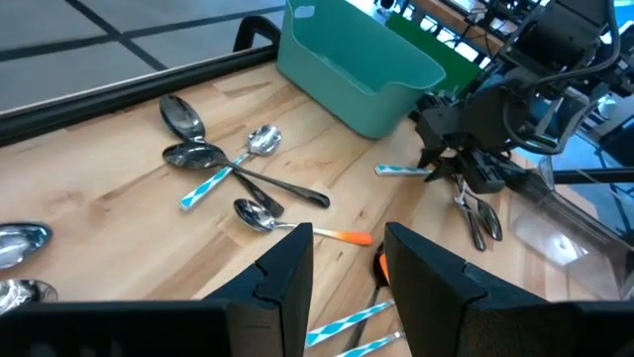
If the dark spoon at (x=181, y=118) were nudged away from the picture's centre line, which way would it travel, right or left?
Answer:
left
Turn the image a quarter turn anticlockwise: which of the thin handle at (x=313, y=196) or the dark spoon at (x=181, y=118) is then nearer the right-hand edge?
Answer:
the thin handle
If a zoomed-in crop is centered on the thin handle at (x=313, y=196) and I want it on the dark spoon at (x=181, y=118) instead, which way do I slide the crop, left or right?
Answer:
left
